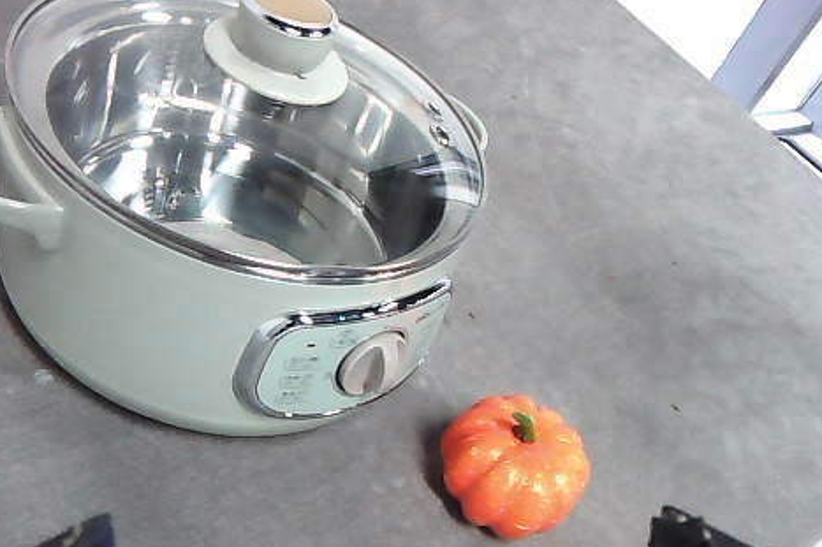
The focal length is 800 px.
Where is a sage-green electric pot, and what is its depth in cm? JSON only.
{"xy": [145, 322], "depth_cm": 36.0}
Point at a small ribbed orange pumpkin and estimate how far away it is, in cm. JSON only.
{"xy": [514, 465], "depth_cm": 43.1}
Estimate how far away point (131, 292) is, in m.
0.351
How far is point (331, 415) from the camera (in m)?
0.417
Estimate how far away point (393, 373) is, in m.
0.408
